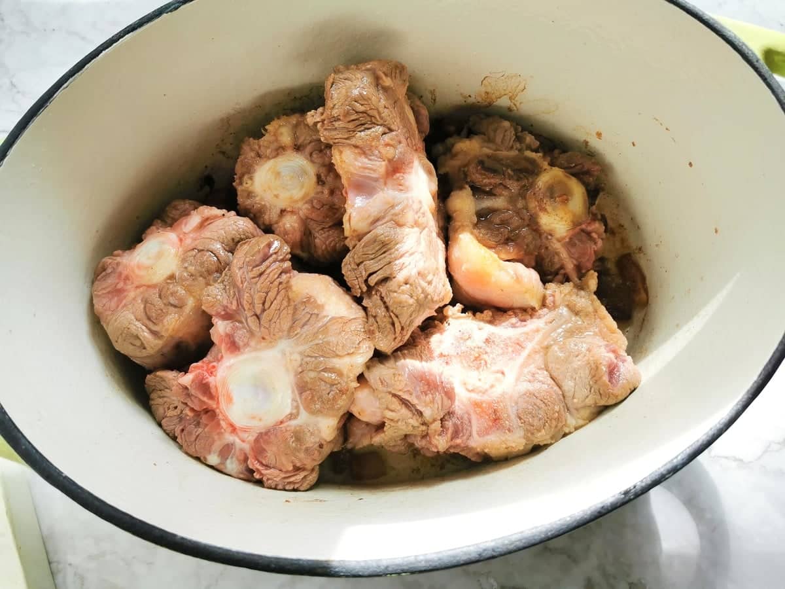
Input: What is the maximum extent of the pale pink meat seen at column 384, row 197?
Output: 10 cm
